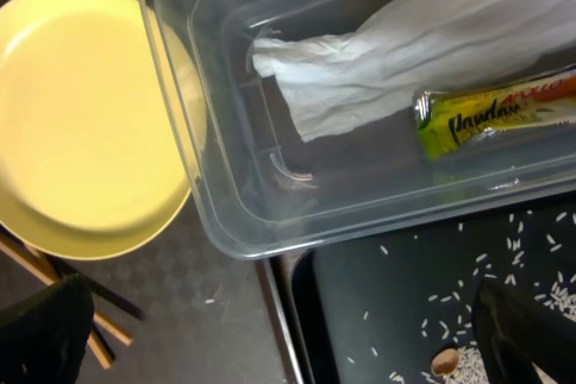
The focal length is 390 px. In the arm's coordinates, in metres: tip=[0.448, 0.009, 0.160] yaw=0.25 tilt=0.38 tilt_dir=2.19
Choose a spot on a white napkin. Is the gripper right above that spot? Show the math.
White napkin: pixel (509, 8)
Spot straight below the gripper: (301, 242)
Offset right in the picture ~ 0.108 m
Offset up in the picture ~ 0.115 m
Picture right, in the arm's axes = (cos(yaw), sin(yaw)) = (cos(0.25), sin(0.25)) = (0.969, 0.247)
Picture up, in the arm's axes = (-sin(yaw), cos(yaw)) = (-0.247, 0.969)
Move = offset right * picture right + offset up * picture up = 0.108 * (0.969, 0.247) + 0.115 * (-0.247, 0.969) = (0.076, 0.138) m
Target = tip + move = (0.448, 0.009) + (0.076, 0.138) = (0.524, 0.147) m
Distance to move = sqrt(0.076**2 + 0.138**2) = 0.158 m
Lined up (within 0.02 m)? 0.158 >= 0.02, so no
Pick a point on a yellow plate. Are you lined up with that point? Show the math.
Yellow plate: pixel (68, 148)
Spot straight below the gripper: (301, 242)
Offset right in the picture ~ -0.181 m
Offset up in the picture ~ 0.037 m
Picture right, in the arm's axes = (cos(yaw), sin(yaw)) = (cos(0.25), sin(0.25)) = (0.969, 0.247)
Picture up, in the arm's axes = (-sin(yaw), cos(yaw)) = (-0.247, 0.969)
Move = offset right * picture right + offset up * picture up = -0.181 * (0.969, 0.247) + 0.037 * (-0.247, 0.969) = (-0.185, -0.009) m
Target = tip + move = (0.448, 0.009) + (-0.185, -0.009) = (0.263, 0.000) m
Distance to move = sqrt((-0.185)**2 + (-0.009)**2) = 0.185 m
Lined up (within 0.02 m)? 0.185 >= 0.02, so no
